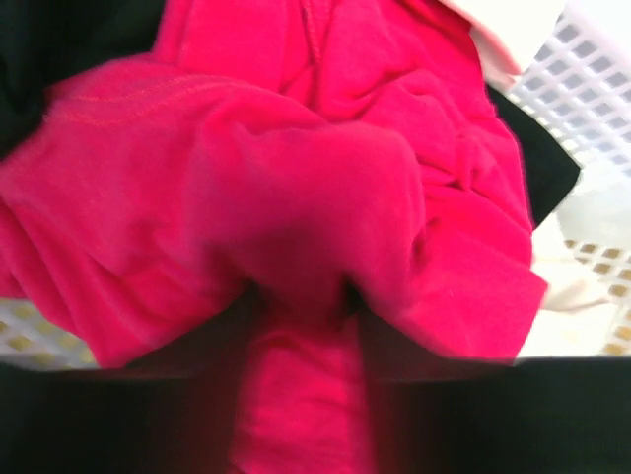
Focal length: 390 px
Does the gap between the lens and the spot at pixel 576,274 exceed 16 centimetres?

Yes

Who's closer to the camera, the spot at pixel 316,188 or the spot at pixel 187,298? Reply in plain English.

For the spot at pixel 316,188 versus the spot at pixel 187,298, closer to the camera is the spot at pixel 316,188.

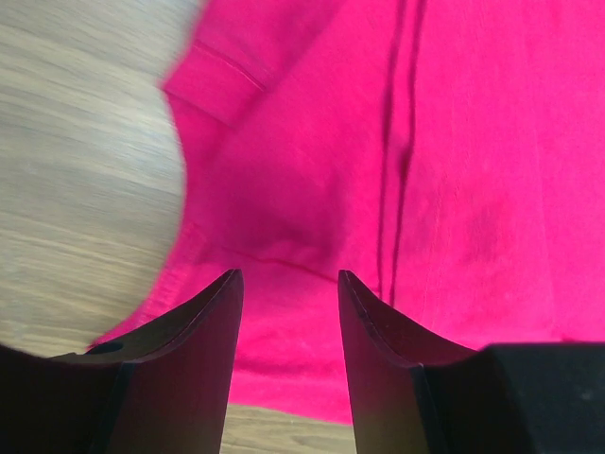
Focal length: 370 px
Does the gap between the lens and the spot at pixel 313,36 exceed 30 centimetres?

No

Who's closer to the camera, the spot at pixel 246,263 or the spot at pixel 66,71? Reply in plain English.

For the spot at pixel 246,263 versus the spot at pixel 66,71, closer to the camera is the spot at pixel 66,71.

